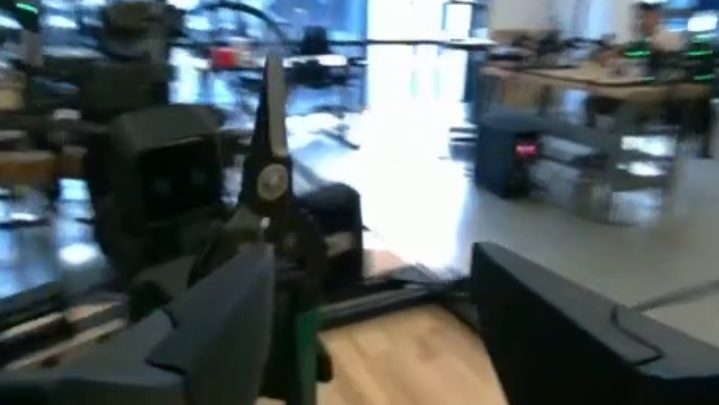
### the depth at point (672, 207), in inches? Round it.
139 inches

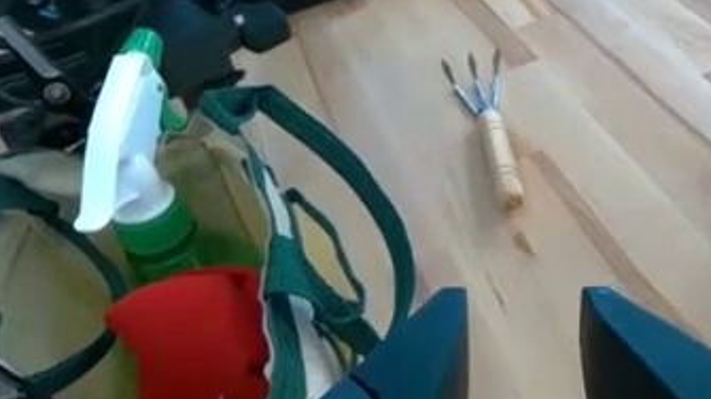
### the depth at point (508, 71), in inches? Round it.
20 inches

